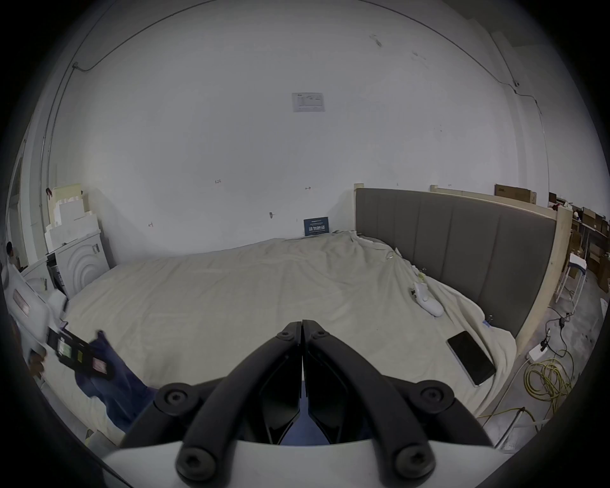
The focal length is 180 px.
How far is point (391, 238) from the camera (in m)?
0.771
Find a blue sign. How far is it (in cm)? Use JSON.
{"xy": [314, 226], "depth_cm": 127.5}
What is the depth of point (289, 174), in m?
1.145
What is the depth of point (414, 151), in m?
1.212
